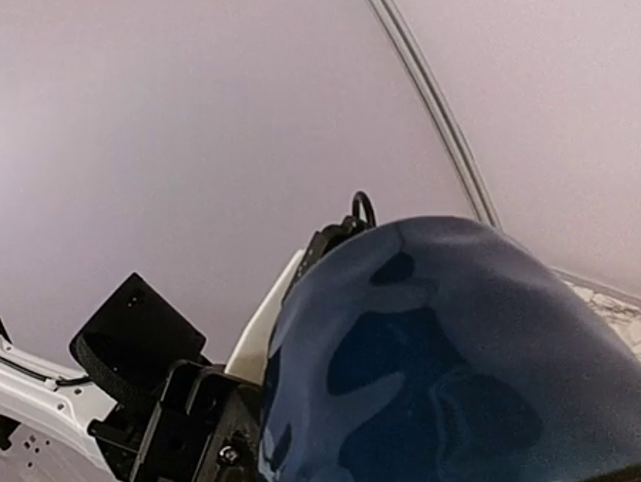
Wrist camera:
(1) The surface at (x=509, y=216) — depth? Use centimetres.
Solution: 82.7 cm
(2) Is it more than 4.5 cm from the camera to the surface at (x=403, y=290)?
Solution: yes
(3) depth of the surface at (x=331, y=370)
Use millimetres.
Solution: 79 mm
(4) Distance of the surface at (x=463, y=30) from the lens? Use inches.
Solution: 25.2 in
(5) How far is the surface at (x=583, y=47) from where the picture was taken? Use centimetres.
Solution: 47.1 cm
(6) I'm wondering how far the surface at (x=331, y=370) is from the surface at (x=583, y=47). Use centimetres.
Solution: 54.5 cm
